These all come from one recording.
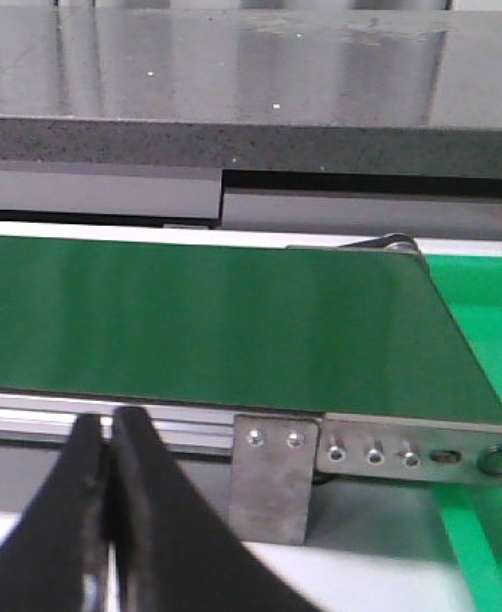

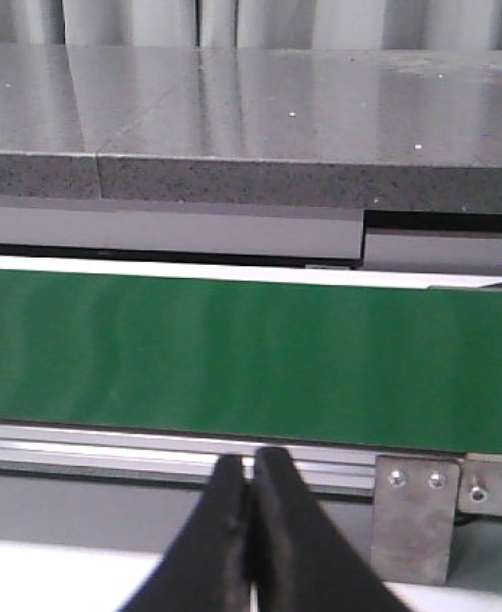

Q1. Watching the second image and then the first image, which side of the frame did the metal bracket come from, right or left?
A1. Right

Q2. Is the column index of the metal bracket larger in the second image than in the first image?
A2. Yes

